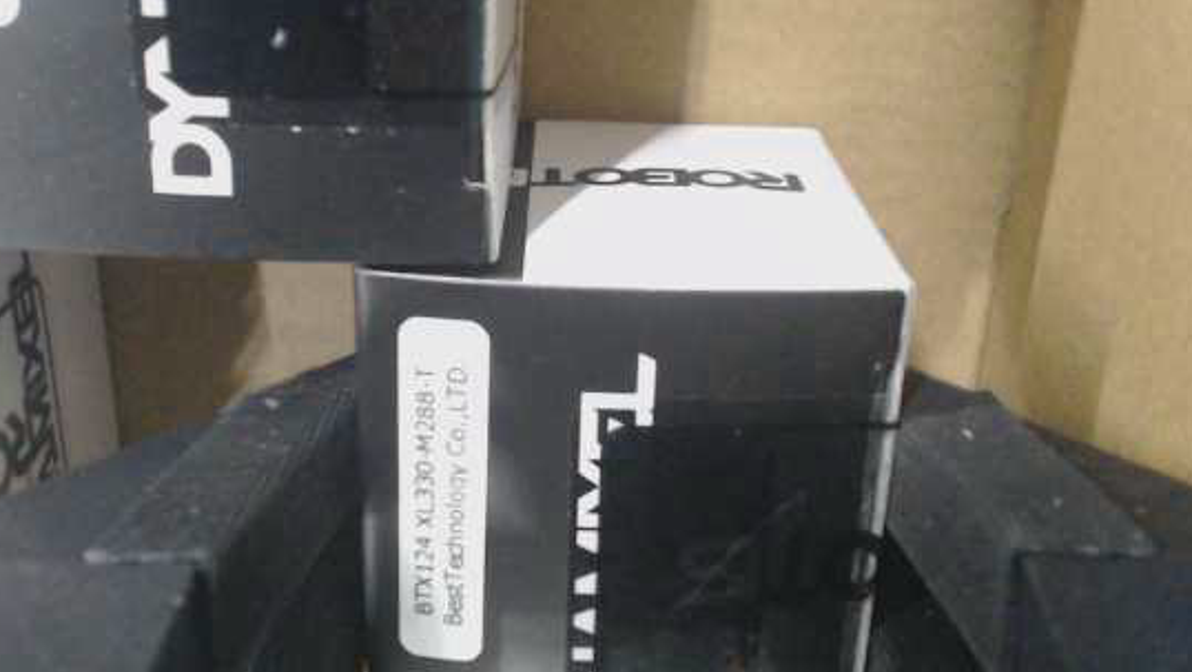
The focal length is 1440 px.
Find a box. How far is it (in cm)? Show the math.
Position in the image: (628, 424)
Edge pixels: (364, 459), (889, 459)
Size in the image = 889 - 364 = 525 px
True size ~ 5.2 cm
Depth = focal length * true size / size in the image = 1440 * 5.2 / 525 = 14.3 cm
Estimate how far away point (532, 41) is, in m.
0.16
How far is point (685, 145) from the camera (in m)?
0.17
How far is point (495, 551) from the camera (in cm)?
14.7
